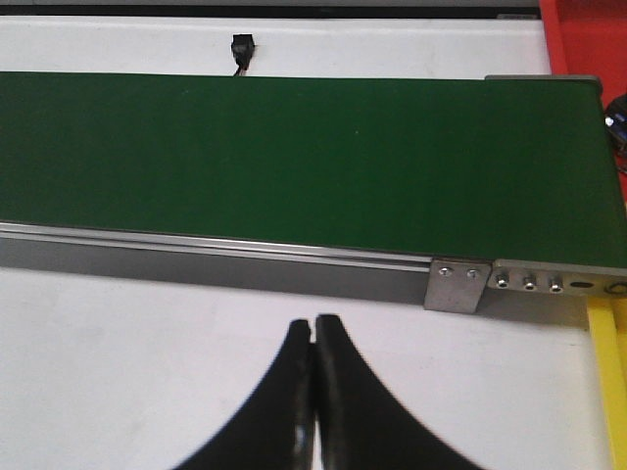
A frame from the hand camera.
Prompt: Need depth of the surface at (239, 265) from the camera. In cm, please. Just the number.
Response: 32.3

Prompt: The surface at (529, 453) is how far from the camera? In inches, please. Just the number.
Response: 11.1

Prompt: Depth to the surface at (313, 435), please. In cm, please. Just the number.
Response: 7.7

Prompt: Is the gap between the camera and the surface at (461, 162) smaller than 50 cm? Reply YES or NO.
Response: YES

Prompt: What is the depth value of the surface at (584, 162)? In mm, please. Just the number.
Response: 302

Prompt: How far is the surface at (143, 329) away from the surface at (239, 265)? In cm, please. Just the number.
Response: 9.3

